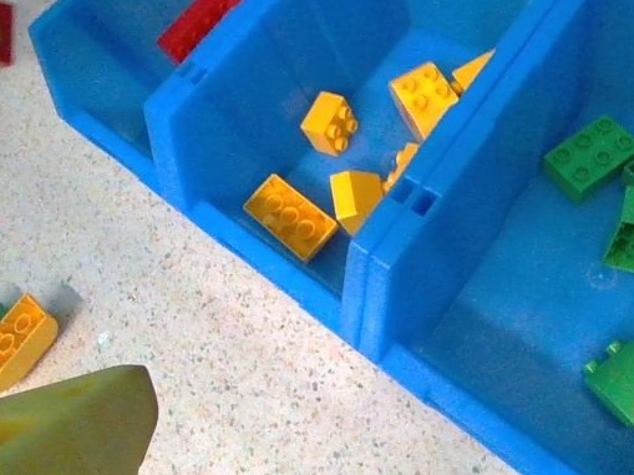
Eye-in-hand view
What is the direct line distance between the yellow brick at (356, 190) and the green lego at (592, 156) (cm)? 14.3 centimeters
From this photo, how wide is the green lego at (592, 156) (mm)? 33 millimeters
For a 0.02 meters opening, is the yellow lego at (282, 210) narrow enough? nope
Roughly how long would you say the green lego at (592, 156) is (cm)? 5.2 centimeters
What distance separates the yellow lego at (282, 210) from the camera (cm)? 32.2 centimeters
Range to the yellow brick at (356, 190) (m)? 0.305 meters
